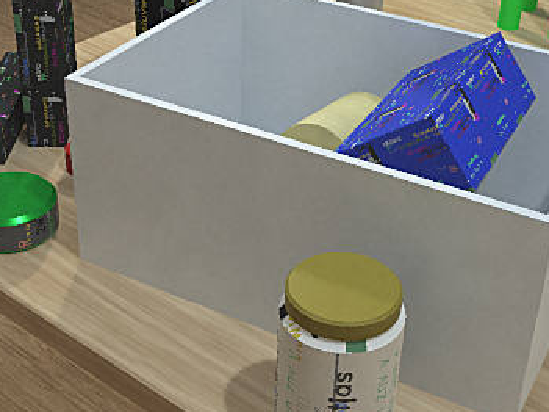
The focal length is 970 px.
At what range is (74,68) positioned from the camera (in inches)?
40.38

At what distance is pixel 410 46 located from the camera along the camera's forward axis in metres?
0.868

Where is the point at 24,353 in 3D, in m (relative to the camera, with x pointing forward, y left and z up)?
(1.733, 0.438, -0.257)

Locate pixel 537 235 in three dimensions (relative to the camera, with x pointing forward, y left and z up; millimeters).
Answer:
(602, -163, -19)

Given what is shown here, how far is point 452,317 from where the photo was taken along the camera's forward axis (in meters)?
0.666

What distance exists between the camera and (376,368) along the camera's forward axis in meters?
0.595

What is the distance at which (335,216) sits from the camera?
675 mm

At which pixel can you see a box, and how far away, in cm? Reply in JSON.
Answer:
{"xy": [44, 46], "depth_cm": 92.7}

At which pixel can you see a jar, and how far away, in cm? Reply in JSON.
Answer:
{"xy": [338, 362], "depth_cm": 58.5}

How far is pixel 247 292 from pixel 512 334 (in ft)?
0.682

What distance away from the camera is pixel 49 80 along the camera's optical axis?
0.947 m

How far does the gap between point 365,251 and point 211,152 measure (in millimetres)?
131

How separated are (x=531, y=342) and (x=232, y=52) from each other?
0.440 m

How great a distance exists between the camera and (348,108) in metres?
0.803

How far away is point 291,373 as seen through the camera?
1.999ft
